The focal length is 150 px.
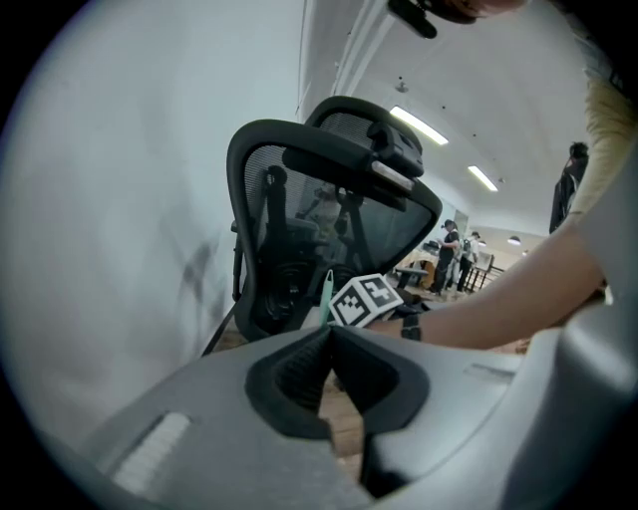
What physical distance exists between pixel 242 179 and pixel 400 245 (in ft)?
1.498

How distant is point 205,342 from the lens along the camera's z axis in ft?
1.918

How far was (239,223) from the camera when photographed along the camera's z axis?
0.294 meters

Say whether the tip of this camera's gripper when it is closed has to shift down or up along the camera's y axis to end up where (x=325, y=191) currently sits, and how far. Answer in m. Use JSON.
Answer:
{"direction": "up", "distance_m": 0.179}

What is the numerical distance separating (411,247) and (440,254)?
288.8 cm

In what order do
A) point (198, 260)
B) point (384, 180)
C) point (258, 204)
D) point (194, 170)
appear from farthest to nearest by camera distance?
point (198, 260), point (194, 170), point (258, 204), point (384, 180)

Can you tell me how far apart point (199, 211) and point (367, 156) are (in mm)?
572

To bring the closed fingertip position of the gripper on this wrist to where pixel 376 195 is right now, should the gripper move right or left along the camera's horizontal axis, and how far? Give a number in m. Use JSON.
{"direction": "right", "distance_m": 0.105}

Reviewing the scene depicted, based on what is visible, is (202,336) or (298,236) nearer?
(298,236)

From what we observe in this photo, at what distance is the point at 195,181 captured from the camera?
375mm

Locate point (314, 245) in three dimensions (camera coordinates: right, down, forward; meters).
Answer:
(-0.026, -0.020, 0.392)

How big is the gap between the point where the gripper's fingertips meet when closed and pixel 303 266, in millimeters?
326

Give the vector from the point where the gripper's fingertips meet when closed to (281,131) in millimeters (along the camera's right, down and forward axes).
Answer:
(-71, -232, 70)

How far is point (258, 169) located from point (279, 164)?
3.8 centimetres

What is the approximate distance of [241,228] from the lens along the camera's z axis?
0.992 feet

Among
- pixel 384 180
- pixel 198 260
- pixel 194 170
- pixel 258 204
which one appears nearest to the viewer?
pixel 384 180

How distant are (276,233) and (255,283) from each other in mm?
173

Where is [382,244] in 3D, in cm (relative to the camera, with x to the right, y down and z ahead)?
(17.6, -2.6, 43.8)

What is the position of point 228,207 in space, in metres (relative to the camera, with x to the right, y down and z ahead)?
(-0.485, -0.231, 0.668)

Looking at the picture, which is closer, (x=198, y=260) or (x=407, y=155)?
(x=407, y=155)

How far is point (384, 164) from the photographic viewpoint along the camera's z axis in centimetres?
21.0

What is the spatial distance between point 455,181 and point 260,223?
529.8cm

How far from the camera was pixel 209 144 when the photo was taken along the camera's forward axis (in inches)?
14.64

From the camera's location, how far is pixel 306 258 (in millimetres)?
413

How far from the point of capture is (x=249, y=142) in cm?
18.6

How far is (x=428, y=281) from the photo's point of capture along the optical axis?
2.835 m

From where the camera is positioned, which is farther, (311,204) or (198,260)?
(198,260)
